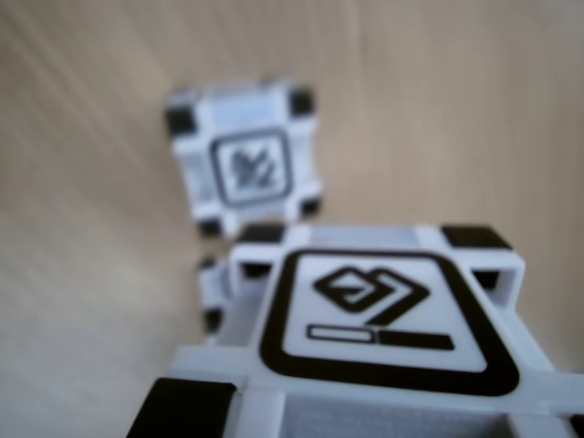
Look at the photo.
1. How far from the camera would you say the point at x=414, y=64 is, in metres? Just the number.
0.112
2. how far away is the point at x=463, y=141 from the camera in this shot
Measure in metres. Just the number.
0.123
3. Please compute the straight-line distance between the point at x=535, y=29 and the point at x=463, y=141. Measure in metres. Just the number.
0.057
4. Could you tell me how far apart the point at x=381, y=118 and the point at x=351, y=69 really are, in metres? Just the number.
0.029
